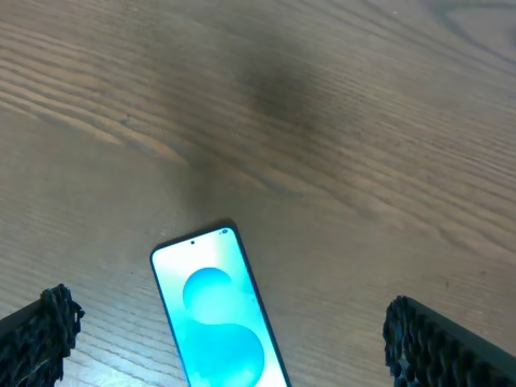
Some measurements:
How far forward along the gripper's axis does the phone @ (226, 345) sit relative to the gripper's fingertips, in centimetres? 12.6 cm
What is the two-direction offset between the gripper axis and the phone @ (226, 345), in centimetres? left: 0.3 cm, down: 15.9 cm
